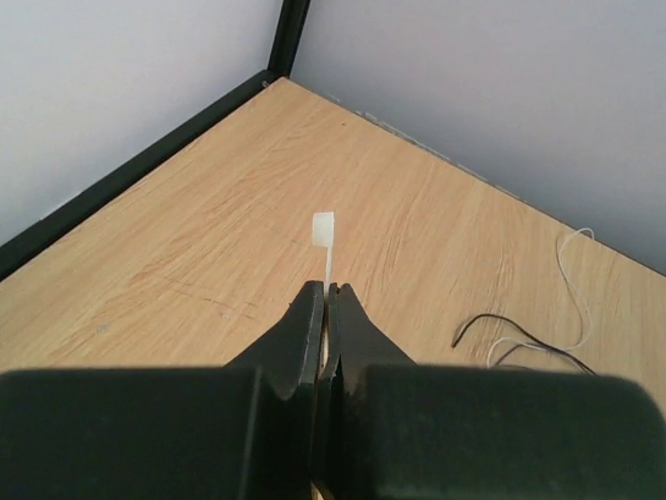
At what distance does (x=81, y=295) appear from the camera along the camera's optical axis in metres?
0.359

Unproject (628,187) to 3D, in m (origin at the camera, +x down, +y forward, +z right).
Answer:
(-0.085, 0.650, 0.401)

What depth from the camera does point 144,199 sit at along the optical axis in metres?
0.439

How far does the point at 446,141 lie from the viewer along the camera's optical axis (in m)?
0.710

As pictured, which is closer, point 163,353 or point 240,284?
point 163,353

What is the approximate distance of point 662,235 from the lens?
671 millimetres

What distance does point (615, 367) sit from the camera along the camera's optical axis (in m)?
0.485

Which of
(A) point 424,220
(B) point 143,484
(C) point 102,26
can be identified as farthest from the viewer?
(A) point 424,220

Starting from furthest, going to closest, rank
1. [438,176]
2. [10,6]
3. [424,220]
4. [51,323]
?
[438,176]
[424,220]
[51,323]
[10,6]

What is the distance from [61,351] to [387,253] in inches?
11.91

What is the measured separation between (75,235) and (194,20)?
250mm

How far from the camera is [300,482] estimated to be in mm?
64

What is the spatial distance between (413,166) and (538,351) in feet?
0.881

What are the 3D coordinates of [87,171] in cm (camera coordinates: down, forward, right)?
(-7.3, 44.1, -23.1)

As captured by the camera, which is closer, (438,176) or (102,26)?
(102,26)

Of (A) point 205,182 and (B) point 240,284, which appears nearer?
(B) point 240,284

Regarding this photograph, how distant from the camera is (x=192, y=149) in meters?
0.504

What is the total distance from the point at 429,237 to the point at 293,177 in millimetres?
163

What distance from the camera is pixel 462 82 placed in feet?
2.125

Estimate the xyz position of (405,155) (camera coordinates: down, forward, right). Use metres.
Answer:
(-0.123, 0.624, 0.094)

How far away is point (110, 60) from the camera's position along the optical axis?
0.397 meters

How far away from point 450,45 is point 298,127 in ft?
0.760

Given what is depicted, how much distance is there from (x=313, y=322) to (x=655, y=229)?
0.726 m
